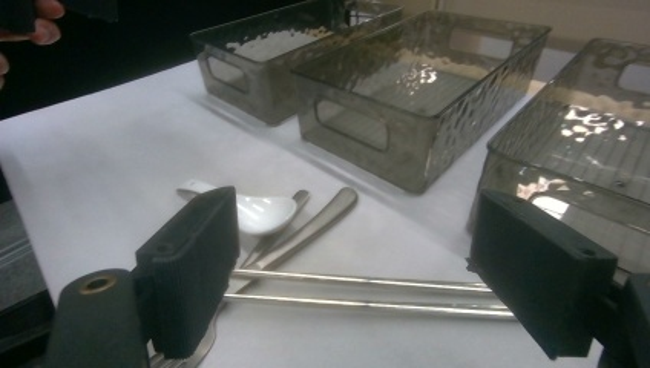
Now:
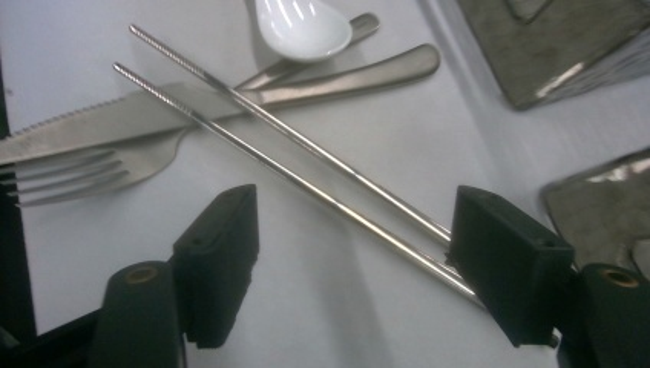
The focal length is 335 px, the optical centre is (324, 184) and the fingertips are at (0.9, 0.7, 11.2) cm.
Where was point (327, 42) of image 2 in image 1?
[283, 214]
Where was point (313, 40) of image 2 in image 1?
[274, 218]
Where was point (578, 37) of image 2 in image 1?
[416, 142]
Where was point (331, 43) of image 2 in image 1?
[286, 213]
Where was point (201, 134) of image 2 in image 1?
[228, 310]
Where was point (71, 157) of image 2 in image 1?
out of view
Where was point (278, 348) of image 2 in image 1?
out of view
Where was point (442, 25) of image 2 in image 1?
[346, 175]
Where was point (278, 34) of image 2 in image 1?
[251, 225]
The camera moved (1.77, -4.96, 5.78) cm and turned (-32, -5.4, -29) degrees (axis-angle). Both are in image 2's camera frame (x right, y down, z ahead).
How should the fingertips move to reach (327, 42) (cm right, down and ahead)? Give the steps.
Match in image 1: (283, 214)
Lens distortion: small
Without the rotation = (283, 214) rotated by (32, 5.4, 29) degrees = (352, 4)
Shift in y = 4 - 42 = -38 px
Pixels from centre = 4 - 184 = -180 px
Depth = (focal length * move down - pixels from centre * move ahead) / shift = (335 * (-4.96) - (-180) * 5.78) / (-38) = (-1661.6 - (-1040.4)) / (-38) = -621.2 / (-38) = 16.3 cm
Right of the camera = (x - centre x) * depth / focal length = (327 - 324) * 16.3 / 335 = 0.1 cm
Down from the camera = (y - centre y) * depth / focal length = (42 - 184) * 16.3 / 335 = -6.9 cm
Offset = (right, down, depth) - fingertips = (0.1, -6.9, 16.3) - (0.9, 0.7, 11.2) = (-0.8, -7.6, 5.1) cm
If I closed now, would that point be between the fingertips? no
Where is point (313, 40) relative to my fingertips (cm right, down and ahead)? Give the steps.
Match in image 1: (274, 218)
Lens distortion: small
Without the rotation = (274, 218) rotated by (32, 5.4, 29) degrees = (341, 3)
Shift in y = 3 - 40 = -37 px
Pixels from centre = 3 - 184 = -181 px
Depth = (focal length * move down - pixels from centre * move ahead) / shift = (335 * (-4.96) - (-181) * 5.78) / (-37) = (-1661.6 - (-1046.18)) / (-37) = -615.42 / (-37) = 16.6 cm
Right of the camera = (x - centre x) * depth / focal length = (313 - 324) * 16.6 / 335 = -0.5 cm
Down from the camera = (y - centre y) * depth / focal length = (40 - 184) * 16.6 / 335 = -7.1 cm
Offset = (right, down, depth) - fingertips = (-0.5, -7.1, 16.6) - (0.9, 0.7, 11.2) = (-1.4, -7.8, 5.4) cm
If I closed now, would that point be between the fingertips? no
